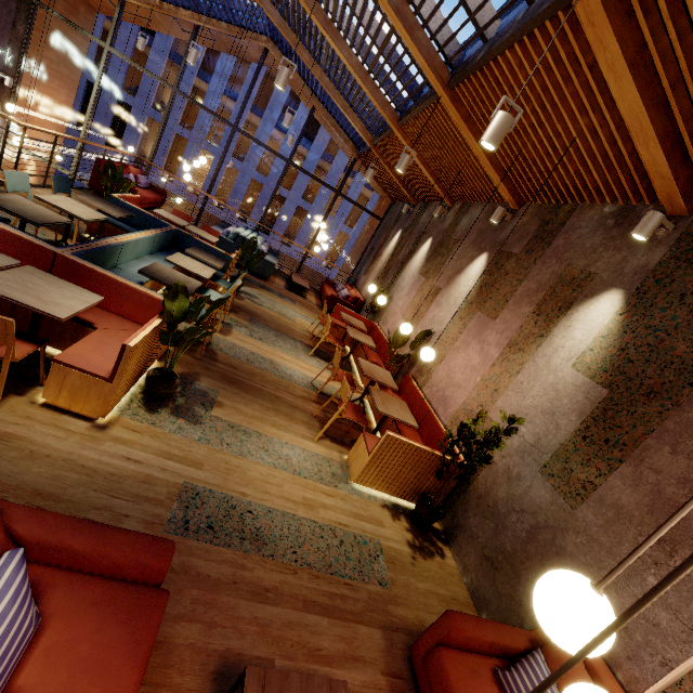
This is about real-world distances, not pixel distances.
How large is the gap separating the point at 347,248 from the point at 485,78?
26.7 meters

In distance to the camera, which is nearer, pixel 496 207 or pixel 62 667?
pixel 62 667

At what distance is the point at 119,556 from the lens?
5.54 ft

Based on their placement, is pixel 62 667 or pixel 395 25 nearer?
pixel 62 667

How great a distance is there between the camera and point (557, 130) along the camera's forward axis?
13.0ft

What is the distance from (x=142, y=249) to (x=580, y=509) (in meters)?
6.44

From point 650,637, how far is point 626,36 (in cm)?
421

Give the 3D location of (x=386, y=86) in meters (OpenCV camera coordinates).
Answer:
(0.81, -5.31, 7.07)

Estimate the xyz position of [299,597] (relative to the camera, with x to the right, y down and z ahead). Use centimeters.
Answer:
(-35, 187, 259)

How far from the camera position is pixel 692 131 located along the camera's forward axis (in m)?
2.77

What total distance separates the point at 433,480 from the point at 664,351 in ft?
8.53

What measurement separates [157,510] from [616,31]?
194 inches

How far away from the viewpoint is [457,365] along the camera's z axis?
209 inches

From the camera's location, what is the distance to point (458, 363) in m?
5.31

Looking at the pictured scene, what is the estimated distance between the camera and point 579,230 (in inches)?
169

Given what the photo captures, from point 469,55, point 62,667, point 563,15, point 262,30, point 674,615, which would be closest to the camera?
point 62,667

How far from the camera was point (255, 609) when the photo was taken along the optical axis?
236 cm

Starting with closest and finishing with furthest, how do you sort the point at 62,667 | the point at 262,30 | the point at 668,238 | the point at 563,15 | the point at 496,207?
the point at 62,667 → the point at 563,15 → the point at 668,238 → the point at 496,207 → the point at 262,30

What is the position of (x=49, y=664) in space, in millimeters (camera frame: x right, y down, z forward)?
(-1159, 1240, 1352)

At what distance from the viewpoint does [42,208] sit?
4.34 m

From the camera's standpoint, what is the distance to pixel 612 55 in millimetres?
2684

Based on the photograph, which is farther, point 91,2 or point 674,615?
point 91,2

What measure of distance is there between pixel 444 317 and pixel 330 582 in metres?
4.62
